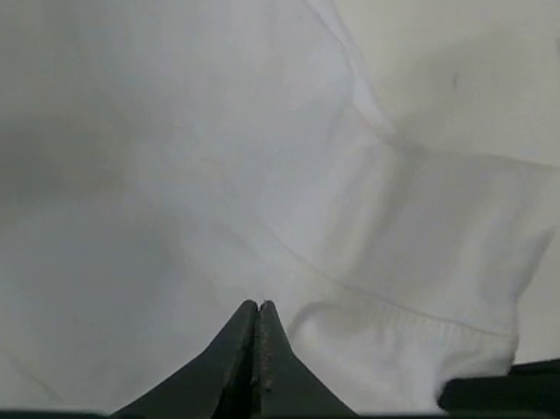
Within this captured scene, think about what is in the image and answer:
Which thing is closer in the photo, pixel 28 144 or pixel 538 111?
pixel 28 144

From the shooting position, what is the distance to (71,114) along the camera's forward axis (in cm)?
19.1

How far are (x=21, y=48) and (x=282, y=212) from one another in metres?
0.123

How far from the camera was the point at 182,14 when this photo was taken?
0.211 metres

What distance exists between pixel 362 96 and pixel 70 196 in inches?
5.72

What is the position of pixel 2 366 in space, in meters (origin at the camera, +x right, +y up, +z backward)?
(-0.092, -0.052, -0.188)

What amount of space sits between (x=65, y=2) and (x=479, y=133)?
0.816 ft

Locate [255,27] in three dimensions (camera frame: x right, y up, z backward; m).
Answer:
(-0.010, 0.071, -0.232)

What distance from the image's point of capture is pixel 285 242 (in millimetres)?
261

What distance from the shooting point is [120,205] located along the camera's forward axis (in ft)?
0.677

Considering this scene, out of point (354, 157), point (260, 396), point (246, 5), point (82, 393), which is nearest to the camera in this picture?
point (260, 396)

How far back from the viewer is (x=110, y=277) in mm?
208

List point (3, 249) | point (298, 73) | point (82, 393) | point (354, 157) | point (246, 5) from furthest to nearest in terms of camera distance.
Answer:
point (354, 157)
point (298, 73)
point (246, 5)
point (82, 393)
point (3, 249)

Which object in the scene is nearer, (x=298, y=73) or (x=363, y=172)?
(x=298, y=73)

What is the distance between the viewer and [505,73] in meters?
0.357

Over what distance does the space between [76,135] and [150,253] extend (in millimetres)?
51

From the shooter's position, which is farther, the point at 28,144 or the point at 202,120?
the point at 202,120

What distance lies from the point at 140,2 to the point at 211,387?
0.499ft

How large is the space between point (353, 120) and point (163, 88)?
3.97 inches

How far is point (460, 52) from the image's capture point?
0.323 m

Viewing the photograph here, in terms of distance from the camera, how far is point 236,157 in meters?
0.236

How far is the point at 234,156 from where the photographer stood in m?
0.235

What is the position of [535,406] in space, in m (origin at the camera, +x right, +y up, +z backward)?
(0.092, -0.071, -0.204)
